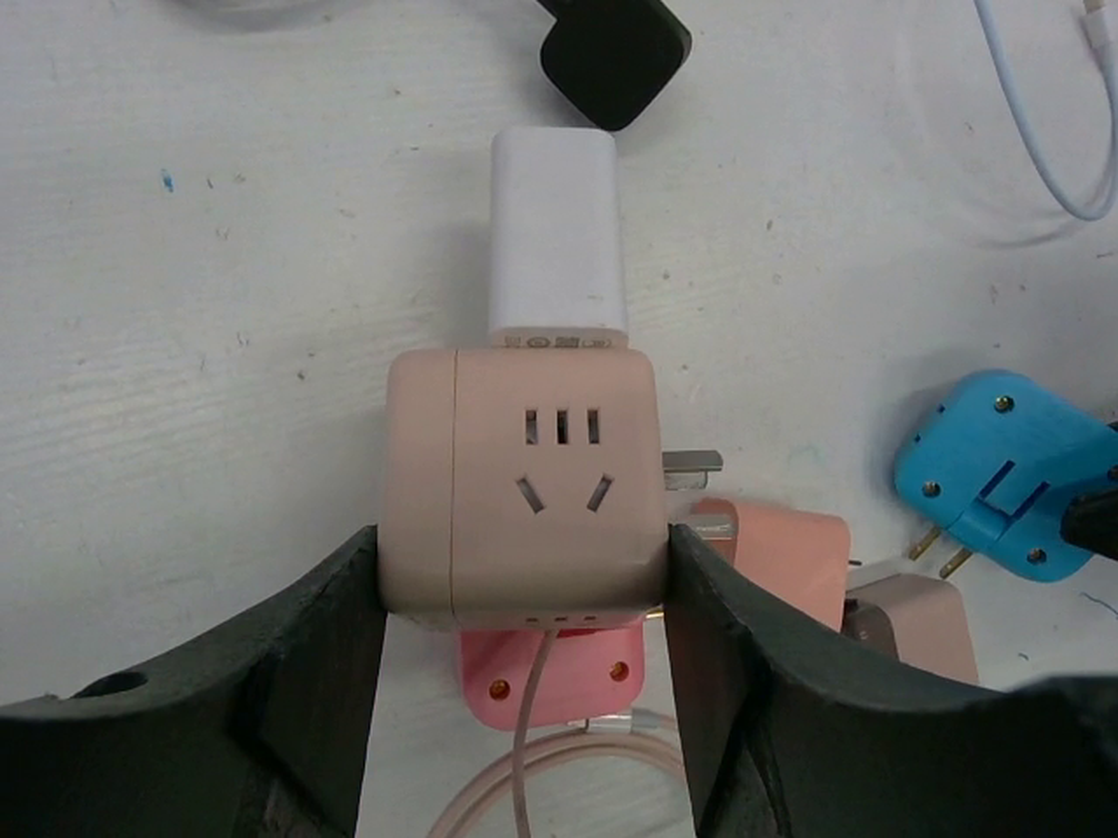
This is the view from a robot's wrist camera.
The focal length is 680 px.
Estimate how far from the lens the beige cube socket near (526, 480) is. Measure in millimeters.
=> around 132 mm
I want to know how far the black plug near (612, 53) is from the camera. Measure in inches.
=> around 7.5 in
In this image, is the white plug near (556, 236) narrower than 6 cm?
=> yes
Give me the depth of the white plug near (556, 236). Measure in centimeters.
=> around 15.4 cm
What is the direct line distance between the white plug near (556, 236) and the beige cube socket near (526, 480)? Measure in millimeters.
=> around 58 mm
